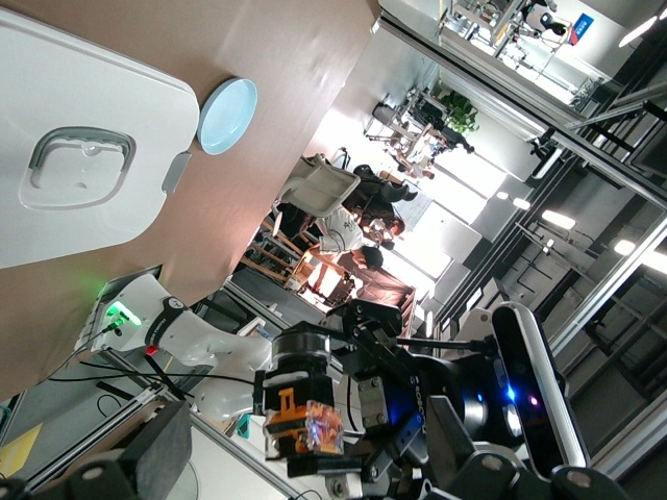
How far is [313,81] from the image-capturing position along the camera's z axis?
119.0cm

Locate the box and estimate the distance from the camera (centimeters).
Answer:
(74, 177), 40.8 centimeters

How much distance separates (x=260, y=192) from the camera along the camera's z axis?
4.404 feet

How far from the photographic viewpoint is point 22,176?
35.6cm

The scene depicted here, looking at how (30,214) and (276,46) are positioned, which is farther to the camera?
(276,46)

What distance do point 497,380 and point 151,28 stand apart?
2.101 ft

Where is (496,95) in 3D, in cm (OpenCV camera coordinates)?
(50.8, -50.6, 127.7)

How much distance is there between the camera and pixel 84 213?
17.76 inches

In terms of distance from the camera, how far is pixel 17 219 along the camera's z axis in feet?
1.24

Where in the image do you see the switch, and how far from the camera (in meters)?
(307, 426), 0.179 meters

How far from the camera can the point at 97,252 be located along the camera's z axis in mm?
777

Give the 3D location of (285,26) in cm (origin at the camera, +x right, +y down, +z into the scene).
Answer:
(-11.4, -50.1, 88.1)

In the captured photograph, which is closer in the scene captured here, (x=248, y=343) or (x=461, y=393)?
(x=461, y=393)

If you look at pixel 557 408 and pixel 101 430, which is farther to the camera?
pixel 101 430

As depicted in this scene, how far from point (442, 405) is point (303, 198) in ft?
6.71

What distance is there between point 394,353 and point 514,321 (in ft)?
0.26

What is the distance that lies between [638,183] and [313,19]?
1065mm

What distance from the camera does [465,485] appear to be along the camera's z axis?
96mm

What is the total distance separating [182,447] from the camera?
0.14m
